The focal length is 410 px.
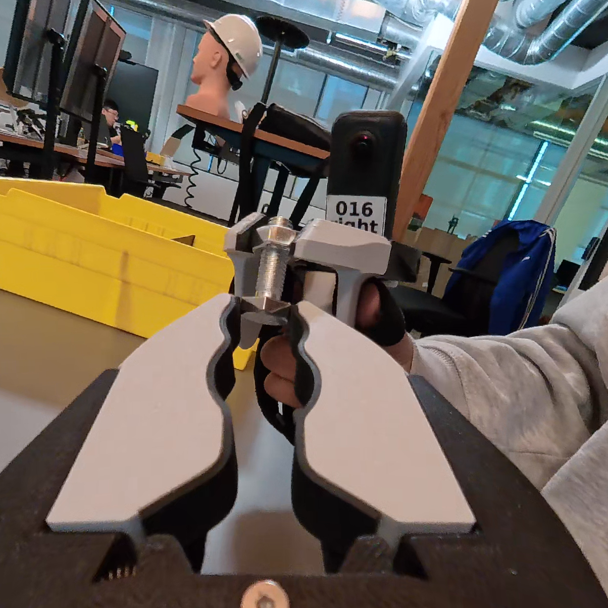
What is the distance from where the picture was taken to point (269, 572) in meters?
0.190

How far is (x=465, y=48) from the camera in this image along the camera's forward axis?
2.635m

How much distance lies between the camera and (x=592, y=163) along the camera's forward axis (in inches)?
179.35

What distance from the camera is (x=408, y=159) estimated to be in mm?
2800

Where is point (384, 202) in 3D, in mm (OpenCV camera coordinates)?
(49, -63, 266)

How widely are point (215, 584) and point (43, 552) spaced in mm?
27

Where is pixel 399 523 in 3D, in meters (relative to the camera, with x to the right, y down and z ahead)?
(0.015, 0.034, 0.062)

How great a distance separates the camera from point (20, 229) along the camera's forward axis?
35.4 cm

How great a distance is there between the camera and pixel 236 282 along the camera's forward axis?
172 millimetres

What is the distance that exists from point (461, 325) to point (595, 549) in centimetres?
204.7

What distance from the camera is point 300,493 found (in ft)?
0.240

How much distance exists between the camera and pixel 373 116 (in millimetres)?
253

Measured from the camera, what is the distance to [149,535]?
0.195 feet

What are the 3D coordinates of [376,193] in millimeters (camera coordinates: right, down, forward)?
(44, -69, 265)

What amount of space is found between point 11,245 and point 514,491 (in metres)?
0.431

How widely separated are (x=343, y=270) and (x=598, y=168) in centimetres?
550.2
